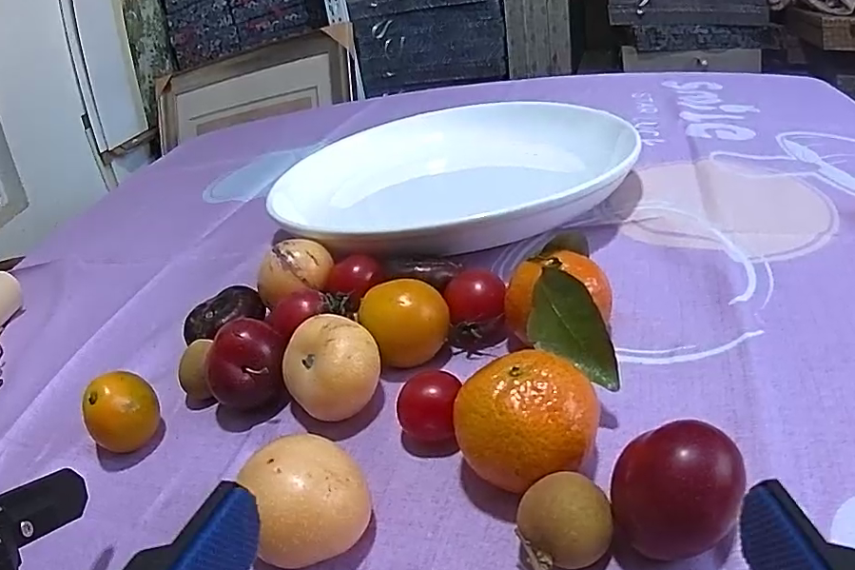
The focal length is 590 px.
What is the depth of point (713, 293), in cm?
27.5
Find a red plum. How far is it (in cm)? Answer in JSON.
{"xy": [679, 487], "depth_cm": 14.8}
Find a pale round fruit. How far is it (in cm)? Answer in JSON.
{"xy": [306, 503], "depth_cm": 16.3}
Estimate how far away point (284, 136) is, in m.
0.68
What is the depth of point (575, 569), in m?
0.16
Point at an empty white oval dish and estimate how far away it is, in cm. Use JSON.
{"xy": [456, 172], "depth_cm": 44.4}
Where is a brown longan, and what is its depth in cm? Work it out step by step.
Location: (566, 519)
Edge pixels: (521, 549), (607, 499)
Apparent size = √((607 − 521)² + (549 − 499)²) = 99 px
Physical size ≈ 2.9 cm
Depth = focal length × physical size ÷ apparent size = 590 × 2.9 ÷ 99 = 17.3 cm
